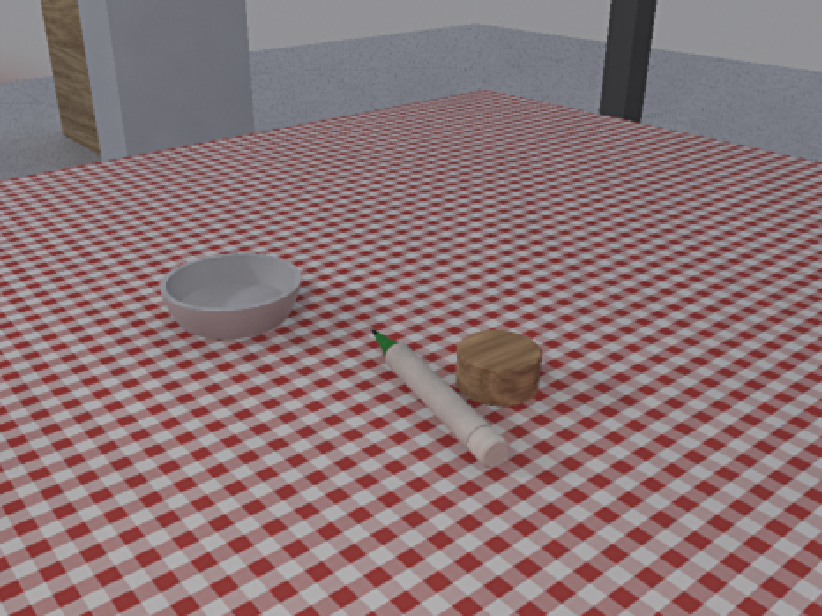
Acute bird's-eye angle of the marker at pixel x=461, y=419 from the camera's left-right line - 63 deg
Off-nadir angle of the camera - 64 deg
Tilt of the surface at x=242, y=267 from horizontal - 73 deg
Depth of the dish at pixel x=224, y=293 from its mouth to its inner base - 18mm
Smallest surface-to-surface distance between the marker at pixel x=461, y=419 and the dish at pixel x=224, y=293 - 55mm
